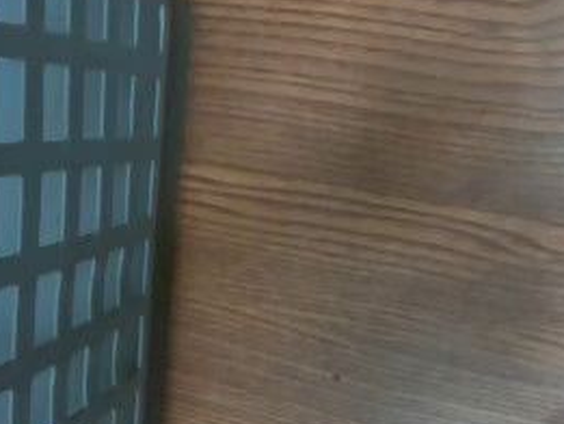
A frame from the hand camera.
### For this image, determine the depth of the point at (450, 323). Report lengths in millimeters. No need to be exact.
About 334 millimeters

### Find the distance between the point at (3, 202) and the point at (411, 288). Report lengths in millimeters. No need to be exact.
About 182 millimeters

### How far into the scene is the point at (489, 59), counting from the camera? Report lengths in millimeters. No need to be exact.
About 313 millimeters

